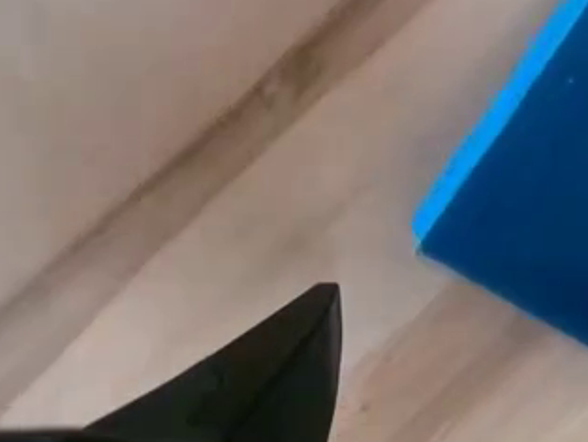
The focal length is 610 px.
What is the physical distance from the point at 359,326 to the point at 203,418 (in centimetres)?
5.9

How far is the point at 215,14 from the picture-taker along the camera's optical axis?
9.8cm

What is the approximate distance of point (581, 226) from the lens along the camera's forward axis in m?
0.096

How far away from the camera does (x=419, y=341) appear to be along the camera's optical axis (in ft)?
0.397

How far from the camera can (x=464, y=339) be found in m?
0.121

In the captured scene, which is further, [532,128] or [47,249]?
[47,249]

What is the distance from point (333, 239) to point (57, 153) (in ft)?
0.155

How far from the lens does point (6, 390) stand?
12.4 centimetres

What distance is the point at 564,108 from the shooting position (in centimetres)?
8.9

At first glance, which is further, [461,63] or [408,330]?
[408,330]

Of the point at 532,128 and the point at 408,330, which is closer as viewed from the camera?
the point at 532,128

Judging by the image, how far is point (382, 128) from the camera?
0.104m

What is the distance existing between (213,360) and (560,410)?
0.089 meters

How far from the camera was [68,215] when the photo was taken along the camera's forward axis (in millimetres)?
111

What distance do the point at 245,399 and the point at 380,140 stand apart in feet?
0.176

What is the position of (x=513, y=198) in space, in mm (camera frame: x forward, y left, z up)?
(94, -36, 4)

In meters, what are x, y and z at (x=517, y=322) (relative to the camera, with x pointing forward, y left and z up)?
(0.119, -0.046, -0.021)

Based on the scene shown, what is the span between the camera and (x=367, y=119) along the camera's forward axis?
0.104 metres

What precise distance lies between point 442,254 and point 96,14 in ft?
0.212

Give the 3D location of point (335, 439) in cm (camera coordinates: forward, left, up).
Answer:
(13.0, -0.9, -4.6)

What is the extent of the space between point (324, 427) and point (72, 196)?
0.056m
